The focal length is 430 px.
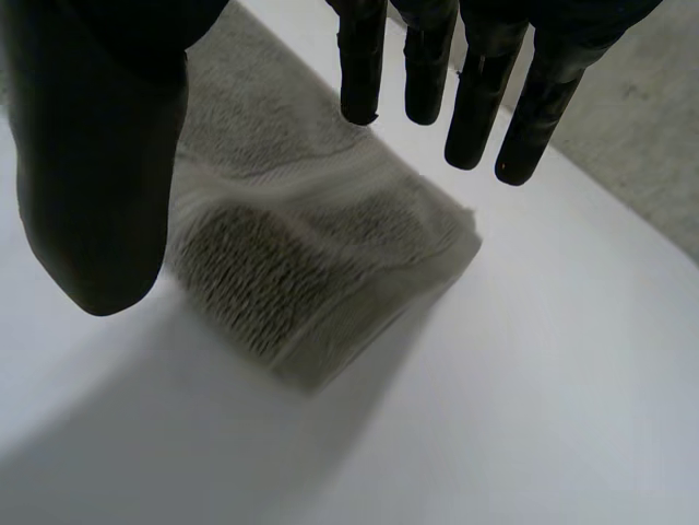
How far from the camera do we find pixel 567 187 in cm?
49.0

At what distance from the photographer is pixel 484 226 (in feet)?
1.036

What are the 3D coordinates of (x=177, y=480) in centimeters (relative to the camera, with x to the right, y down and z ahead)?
(-5.3, 7.0, 13.5)

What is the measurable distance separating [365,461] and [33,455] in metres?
0.109

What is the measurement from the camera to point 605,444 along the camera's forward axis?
0.230 meters

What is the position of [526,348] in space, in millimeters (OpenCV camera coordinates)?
(103, 51, 245)

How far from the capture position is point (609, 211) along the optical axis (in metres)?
0.515

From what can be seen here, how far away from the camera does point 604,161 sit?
58.0 cm

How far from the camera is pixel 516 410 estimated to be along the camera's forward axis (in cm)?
21.2

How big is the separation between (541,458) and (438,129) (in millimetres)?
308

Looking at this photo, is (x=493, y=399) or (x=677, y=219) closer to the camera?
(x=493, y=399)

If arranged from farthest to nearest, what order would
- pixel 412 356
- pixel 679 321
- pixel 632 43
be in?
1. pixel 632 43
2. pixel 679 321
3. pixel 412 356

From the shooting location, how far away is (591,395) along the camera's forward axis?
0.808 feet

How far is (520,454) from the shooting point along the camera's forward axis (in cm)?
20.0

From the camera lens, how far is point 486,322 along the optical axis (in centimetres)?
24.2

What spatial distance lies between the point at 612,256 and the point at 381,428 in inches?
13.73

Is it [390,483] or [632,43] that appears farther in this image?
[632,43]

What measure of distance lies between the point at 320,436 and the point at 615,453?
17.3 cm

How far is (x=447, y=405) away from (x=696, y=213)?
21.93 inches

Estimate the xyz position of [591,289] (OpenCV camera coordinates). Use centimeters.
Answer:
(19.5, 2.4, 33.9)

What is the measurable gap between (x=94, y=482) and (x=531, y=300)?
0.253m

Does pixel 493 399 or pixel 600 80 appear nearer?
pixel 493 399

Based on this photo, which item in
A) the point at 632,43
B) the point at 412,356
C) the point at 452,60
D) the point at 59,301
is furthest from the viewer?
the point at 452,60
